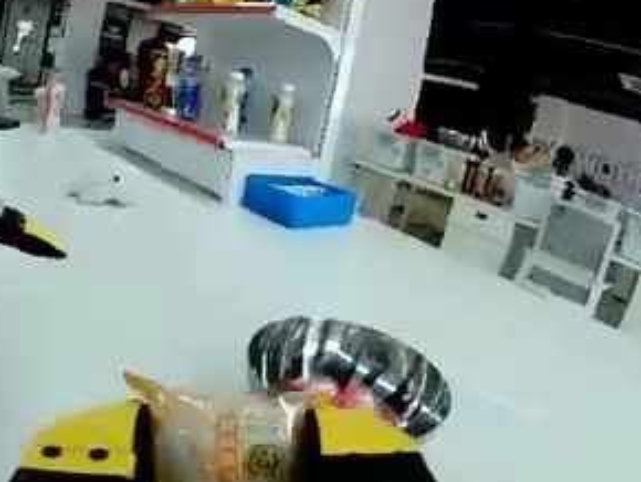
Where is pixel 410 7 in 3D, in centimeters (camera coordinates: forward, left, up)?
(332.5, -78.5, 179.3)

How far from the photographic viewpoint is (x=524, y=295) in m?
1.082

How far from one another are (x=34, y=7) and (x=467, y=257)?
283.17 inches

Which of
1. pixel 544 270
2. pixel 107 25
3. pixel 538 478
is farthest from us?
pixel 107 25

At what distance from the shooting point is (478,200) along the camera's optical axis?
2.614 metres

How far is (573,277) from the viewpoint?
2187mm

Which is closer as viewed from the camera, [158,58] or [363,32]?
[158,58]

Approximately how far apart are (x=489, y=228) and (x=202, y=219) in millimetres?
1897

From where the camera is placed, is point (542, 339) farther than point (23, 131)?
No

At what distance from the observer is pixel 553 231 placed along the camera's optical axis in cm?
226.6

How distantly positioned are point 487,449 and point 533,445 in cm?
7.9

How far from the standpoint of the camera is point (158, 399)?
105 mm

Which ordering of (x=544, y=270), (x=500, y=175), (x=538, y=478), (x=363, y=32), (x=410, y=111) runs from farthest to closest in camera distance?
(x=410, y=111)
(x=363, y=32)
(x=500, y=175)
(x=544, y=270)
(x=538, y=478)

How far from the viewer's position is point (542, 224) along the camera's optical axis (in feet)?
7.432

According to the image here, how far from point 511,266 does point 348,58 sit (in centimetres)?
165.1

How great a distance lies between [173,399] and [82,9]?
302.81 inches

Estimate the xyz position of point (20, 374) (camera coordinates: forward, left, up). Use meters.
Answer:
(0.380, 0.286, -0.144)

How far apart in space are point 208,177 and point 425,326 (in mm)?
736

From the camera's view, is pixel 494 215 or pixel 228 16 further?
pixel 494 215

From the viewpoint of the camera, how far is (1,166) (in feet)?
3.170

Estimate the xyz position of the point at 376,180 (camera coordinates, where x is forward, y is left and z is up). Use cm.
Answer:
(344.4, -42.6, 44.2)

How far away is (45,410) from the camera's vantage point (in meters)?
0.353

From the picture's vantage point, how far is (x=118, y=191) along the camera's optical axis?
987 millimetres
